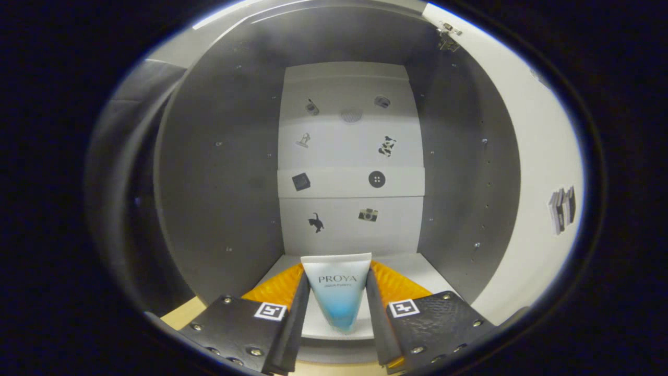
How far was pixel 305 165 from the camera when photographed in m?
0.41

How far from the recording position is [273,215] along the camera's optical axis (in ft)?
1.22

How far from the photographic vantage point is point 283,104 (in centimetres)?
40.2

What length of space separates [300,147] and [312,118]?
0.315 ft

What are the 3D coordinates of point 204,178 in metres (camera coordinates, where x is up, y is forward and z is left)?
(0.022, 0.160, 0.161)

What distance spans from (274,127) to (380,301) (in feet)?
1.42

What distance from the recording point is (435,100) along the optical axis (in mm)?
279

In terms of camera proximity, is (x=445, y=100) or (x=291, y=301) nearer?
(x=291, y=301)

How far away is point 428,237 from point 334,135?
0.37 meters

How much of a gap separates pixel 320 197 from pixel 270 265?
21.9 centimetres

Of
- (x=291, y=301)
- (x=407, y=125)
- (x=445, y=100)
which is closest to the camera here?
(x=291, y=301)

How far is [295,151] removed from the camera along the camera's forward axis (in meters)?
0.41

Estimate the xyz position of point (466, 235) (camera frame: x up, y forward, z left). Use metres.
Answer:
(-0.078, 0.219, -0.216)

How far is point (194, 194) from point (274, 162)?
0.857 ft

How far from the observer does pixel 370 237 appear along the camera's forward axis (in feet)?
1.35

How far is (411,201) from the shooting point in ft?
1.32

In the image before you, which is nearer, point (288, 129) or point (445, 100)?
point (445, 100)

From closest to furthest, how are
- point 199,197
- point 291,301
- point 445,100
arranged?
1. point 291,301
2. point 199,197
3. point 445,100

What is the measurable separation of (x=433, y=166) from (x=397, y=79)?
0.33m

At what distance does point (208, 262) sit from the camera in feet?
0.49

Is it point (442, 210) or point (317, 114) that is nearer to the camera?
point (442, 210)

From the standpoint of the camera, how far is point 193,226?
0.14 metres

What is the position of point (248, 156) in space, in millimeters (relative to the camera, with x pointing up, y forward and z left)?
(77, 263, 156)
